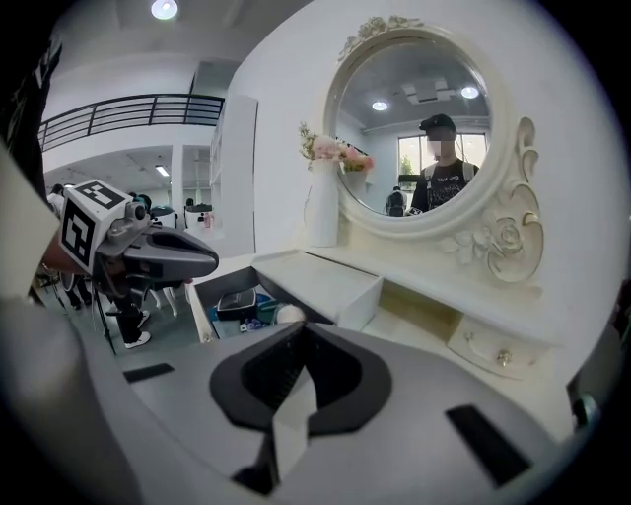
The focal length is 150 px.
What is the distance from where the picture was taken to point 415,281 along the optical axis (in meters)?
0.212

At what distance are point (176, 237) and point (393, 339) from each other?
1.160ft

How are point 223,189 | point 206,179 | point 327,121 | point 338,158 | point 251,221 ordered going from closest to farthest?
point 338,158, point 327,121, point 223,189, point 251,221, point 206,179

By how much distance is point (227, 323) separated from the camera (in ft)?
0.657

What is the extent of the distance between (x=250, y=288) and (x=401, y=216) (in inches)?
15.16

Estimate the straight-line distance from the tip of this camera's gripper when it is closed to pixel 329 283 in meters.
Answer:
0.139

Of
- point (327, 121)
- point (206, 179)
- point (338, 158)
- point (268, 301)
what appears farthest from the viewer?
point (206, 179)

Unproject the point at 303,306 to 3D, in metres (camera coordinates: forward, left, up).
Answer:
(0.202, 0.010, -0.075)

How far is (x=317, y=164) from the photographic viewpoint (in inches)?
14.04

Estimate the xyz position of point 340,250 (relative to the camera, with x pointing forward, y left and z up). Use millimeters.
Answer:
(396, -81, 6)

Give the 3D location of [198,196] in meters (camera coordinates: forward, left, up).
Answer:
(3.024, 2.720, 1.359)

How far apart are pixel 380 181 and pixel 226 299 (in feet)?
1.486

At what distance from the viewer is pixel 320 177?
0.364 metres

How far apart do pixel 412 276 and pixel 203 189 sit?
168.00 inches

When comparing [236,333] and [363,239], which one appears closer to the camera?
[236,333]

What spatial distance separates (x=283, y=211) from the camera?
0.734m

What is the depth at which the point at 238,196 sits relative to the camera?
101.7 cm

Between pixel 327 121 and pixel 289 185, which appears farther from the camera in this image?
pixel 289 185

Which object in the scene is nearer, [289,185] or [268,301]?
[268,301]

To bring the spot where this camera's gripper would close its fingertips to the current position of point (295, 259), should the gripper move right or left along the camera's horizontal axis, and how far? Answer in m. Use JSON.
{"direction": "left", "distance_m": 0.029}

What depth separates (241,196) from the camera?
1031 mm

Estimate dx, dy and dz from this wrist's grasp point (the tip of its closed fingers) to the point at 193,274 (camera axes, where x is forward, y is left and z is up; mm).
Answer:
(37, 125, 28)

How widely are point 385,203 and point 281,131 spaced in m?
0.680

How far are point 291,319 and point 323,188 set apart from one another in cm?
31.9

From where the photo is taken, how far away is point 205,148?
93.92 inches

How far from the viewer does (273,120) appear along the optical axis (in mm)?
700

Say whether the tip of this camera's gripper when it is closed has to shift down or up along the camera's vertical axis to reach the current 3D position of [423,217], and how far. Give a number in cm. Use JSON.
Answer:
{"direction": "up", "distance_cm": 12.6}
